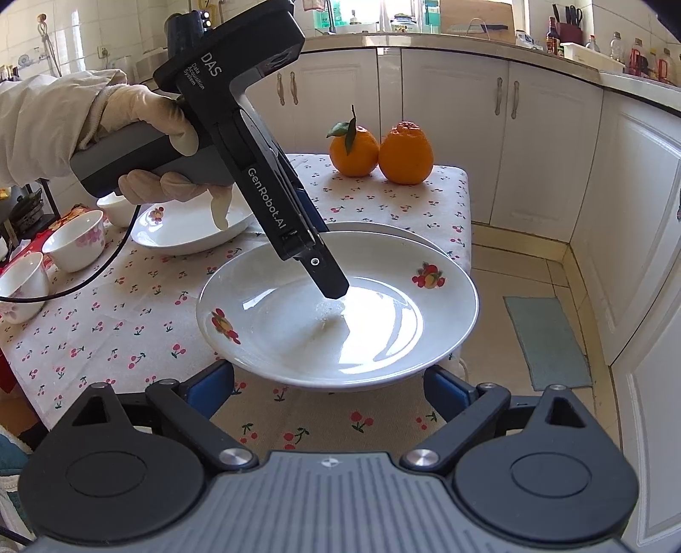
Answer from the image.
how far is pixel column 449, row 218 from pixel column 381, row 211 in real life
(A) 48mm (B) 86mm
B
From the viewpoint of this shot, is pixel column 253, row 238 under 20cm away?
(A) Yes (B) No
B
